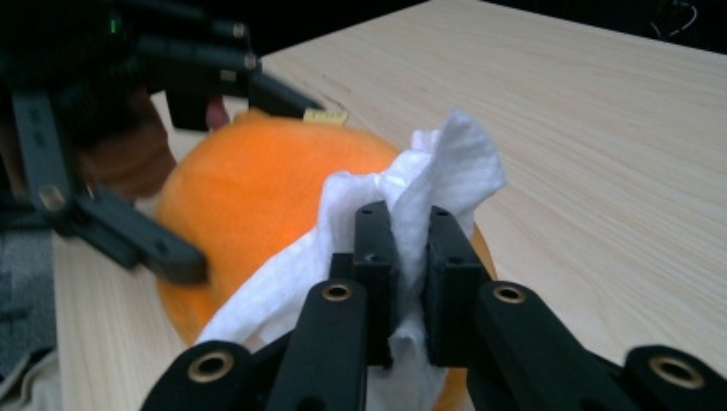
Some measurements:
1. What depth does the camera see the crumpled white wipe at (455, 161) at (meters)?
The depth is 0.100 meters.
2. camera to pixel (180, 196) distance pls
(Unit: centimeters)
Its depth is about 11.8 centimeters.
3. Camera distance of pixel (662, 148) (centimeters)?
Looks like 27.7 centimeters.
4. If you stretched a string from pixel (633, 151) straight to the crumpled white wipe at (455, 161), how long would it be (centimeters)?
They're about 25.2 centimeters apart.
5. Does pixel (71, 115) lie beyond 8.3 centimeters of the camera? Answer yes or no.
yes
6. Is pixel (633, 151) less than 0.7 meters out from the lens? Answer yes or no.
yes
